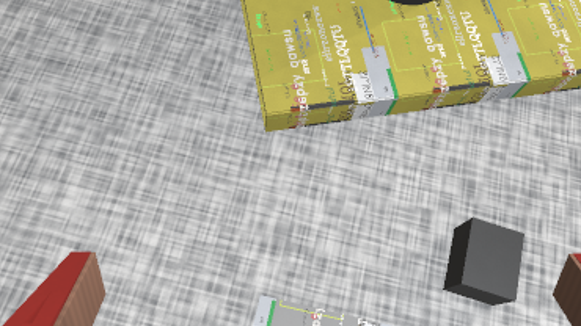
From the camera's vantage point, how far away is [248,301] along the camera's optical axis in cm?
25.0

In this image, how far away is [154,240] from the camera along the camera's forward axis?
257mm

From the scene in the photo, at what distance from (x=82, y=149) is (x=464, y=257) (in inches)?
8.37

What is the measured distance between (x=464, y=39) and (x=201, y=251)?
0.198 metres

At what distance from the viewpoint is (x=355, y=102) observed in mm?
273

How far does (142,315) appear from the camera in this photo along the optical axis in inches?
9.58

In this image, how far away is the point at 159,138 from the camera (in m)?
0.279

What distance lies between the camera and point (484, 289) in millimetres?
237

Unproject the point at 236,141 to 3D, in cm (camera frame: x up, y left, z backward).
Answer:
(1.2, 3.1, -28.2)

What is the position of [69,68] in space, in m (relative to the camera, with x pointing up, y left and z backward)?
(0.056, 0.130, -0.291)

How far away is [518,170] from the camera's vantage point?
29.0cm

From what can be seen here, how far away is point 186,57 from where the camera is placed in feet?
0.984
